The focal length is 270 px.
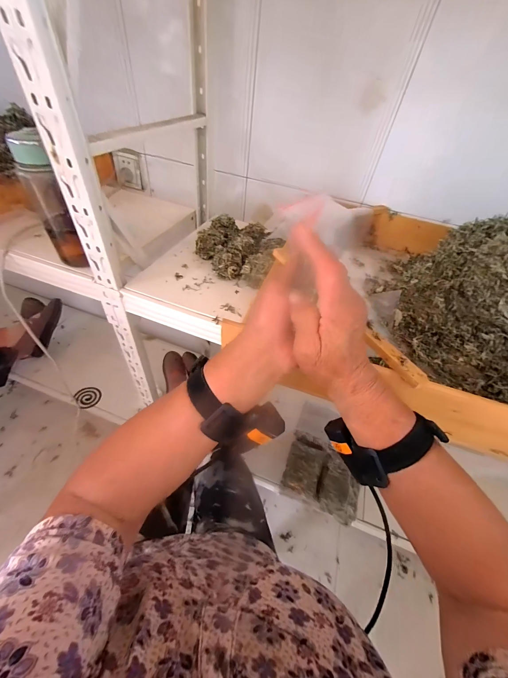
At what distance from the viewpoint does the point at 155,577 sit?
0.793 feet

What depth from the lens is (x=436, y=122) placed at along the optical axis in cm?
60.5

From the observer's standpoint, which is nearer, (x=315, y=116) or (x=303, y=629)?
(x=303, y=629)

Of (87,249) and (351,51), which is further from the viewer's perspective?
(351,51)

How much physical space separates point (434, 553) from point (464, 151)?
30.56 inches

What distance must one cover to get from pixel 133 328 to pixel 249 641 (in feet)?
1.61

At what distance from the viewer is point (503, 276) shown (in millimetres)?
383

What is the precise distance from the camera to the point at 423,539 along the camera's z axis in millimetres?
231

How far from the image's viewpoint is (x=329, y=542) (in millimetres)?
912

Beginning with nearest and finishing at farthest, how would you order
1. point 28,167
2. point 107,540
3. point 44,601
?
point 44,601
point 107,540
point 28,167

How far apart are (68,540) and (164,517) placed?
396 millimetres

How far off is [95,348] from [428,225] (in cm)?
133.4

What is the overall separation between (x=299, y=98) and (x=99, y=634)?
0.85 metres

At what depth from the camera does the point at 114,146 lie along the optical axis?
0.39 m

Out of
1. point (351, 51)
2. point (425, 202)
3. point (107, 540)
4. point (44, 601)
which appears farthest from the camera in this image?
point (425, 202)

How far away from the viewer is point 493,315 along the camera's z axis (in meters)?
0.42

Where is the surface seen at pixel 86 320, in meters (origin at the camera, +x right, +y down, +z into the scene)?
(-0.732, -0.082, 1.162)

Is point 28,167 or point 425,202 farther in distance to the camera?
point 425,202

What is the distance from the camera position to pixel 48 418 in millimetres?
1011

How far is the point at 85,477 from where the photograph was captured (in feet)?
0.78

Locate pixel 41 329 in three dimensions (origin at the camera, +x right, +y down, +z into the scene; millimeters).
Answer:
(-749, -32, 938)

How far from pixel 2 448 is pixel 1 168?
2.946 feet

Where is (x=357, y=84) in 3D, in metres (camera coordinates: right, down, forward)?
(0.212, -0.518, 0.542)
